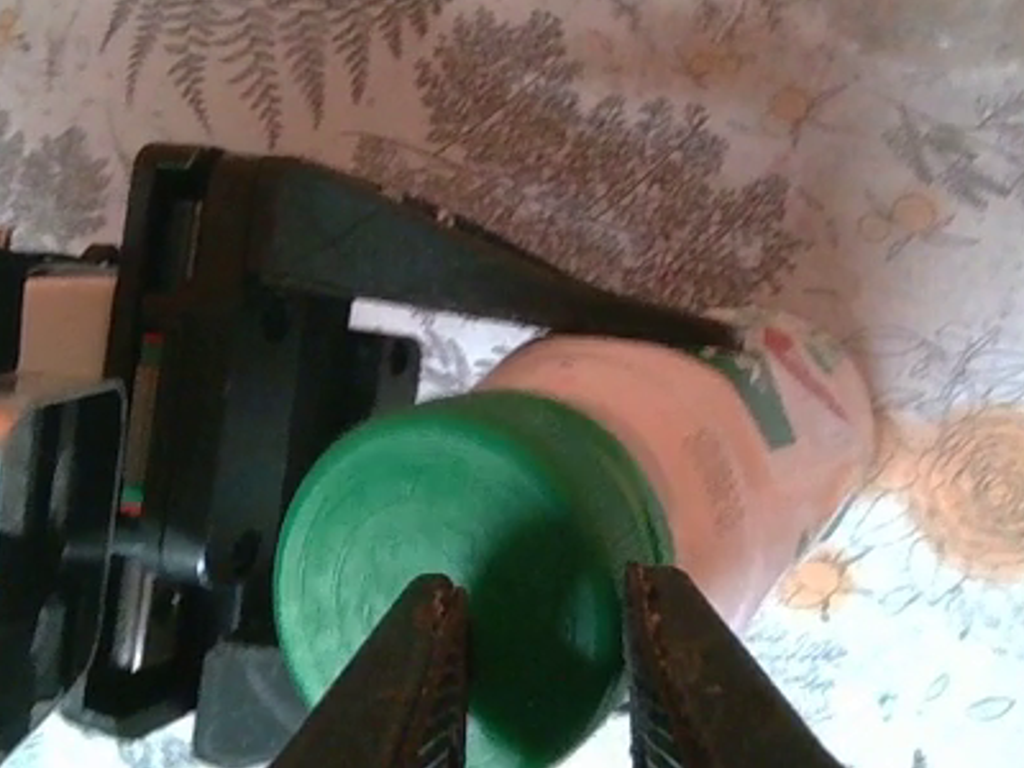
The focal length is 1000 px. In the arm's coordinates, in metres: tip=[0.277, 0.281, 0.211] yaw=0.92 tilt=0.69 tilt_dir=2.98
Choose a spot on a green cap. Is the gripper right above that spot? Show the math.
Green cap: at (505, 492)
Going straight down, the gripper lands at: (549, 619)
Error right in the picture ≈ -0.003 m
Error up in the picture ≈ 0.011 m
Picture right, in the arm's axes = (cos(yaw), sin(yaw)) = (cos(0.92), sin(0.92)) = (0.606, 0.796)
Picture up, in the arm's axes = (-sin(yaw), cos(yaw)) = (-0.796, 0.606)
Move = error right * picture right + error up * picture up = -0.003 * (0.606, 0.796) + 0.011 * (-0.796, 0.606) = (-0.011, 0.004) m
Goal = tip + move = (0.277, 0.281) + (-0.011, 0.004) = (0.266, 0.285) m
Length of the move = sqrt((-0.011)^2 + 0.004^2) = 0.012 m
Lined up (within 0.02 m)? 0.012 < 0.02, so yes
